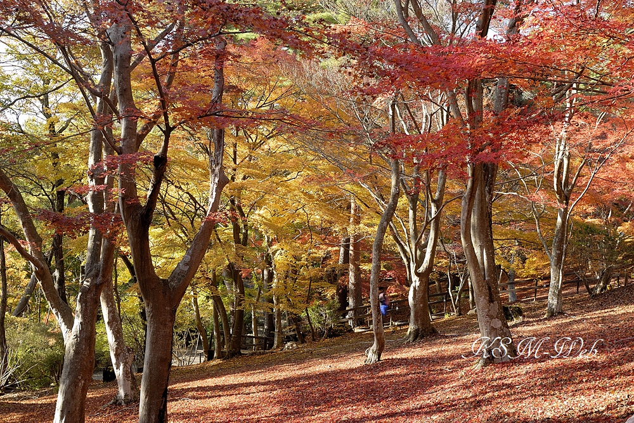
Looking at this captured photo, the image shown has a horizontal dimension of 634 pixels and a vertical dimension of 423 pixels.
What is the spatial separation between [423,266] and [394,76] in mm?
7262

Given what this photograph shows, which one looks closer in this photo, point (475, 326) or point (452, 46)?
point (452, 46)

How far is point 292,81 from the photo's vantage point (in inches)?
508

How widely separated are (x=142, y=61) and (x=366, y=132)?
195 inches

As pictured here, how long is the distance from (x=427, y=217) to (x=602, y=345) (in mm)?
5609

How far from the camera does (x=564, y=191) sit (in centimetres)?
1263

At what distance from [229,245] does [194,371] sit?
409 centimetres

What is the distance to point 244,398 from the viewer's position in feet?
30.9

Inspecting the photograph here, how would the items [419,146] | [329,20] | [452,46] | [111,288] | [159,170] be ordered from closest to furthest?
[159,170]
[452,46]
[419,146]
[111,288]
[329,20]

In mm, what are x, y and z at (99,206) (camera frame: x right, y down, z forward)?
(-3325, -77, 7605)

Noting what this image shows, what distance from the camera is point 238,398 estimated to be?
9500mm

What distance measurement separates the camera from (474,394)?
21.0ft

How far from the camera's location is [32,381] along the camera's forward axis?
15.3 m

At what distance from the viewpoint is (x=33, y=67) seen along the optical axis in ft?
39.5

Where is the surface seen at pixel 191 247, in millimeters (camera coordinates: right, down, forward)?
(-1526, 430, 6039)

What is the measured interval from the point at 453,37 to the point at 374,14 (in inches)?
186

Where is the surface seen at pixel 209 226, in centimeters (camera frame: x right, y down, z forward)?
(-135, 19, 628)

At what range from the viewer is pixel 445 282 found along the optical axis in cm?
3064

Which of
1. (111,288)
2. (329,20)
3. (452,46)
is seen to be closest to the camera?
(452,46)

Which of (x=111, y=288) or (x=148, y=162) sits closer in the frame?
(x=148, y=162)

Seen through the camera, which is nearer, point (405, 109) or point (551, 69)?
point (551, 69)

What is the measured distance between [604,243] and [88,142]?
1449cm

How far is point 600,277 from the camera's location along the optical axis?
1641cm
